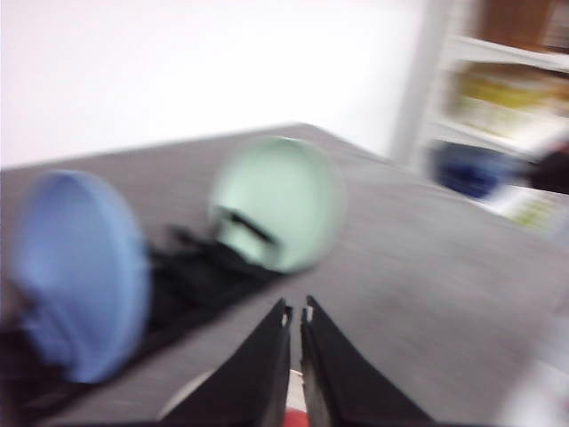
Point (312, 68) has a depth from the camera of 113 cm.
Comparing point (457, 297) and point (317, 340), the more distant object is point (457, 297).
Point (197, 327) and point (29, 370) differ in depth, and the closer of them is point (29, 370).
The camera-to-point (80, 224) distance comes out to 42 cm.
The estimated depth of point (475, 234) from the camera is 82 cm.
